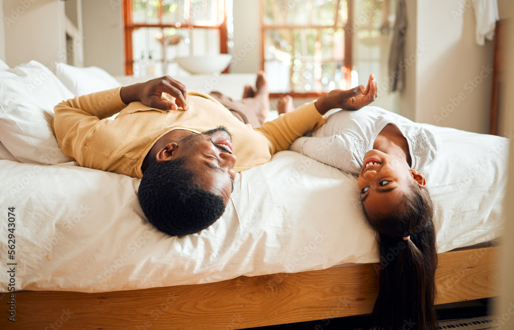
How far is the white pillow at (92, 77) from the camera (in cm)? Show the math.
Endpoints: (58, 78), (121, 85)
Actual size ~ 28.6 cm
Size in the image = sqrt((121 - 58)**2 + (85 - 78)**2) = 63 px
Focal length ~ 340 px
Depth = focal length * actual size / size in the image = 340 * 28.6 / 63 = 154.3 cm
